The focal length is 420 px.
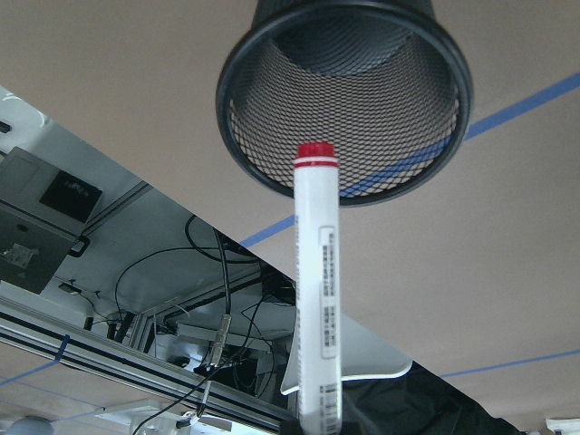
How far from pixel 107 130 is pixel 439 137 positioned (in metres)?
0.240

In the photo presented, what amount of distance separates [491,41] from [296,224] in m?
0.181

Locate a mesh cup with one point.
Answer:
(272, 109)

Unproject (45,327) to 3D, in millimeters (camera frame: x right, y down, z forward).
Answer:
(-401, 178, 689)

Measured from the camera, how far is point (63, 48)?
0.848 feet

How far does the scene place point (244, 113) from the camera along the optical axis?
0.172 meters

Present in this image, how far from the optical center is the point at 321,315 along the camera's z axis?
0.414 feet

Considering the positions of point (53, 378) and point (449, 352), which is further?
point (53, 378)

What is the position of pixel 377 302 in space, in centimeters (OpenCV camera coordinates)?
(9.9, 9.4, 47.9)

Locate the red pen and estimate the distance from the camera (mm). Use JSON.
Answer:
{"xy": [316, 289], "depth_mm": 126}

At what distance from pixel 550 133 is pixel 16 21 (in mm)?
341

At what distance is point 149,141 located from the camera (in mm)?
313

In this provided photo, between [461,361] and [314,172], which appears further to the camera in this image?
[461,361]

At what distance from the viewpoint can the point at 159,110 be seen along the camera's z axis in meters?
0.289

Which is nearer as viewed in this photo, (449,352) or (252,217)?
(252,217)

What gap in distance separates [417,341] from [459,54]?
1.637ft

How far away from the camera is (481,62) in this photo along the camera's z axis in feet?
0.797

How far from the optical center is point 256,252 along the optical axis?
413mm

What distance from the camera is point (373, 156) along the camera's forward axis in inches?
7.39
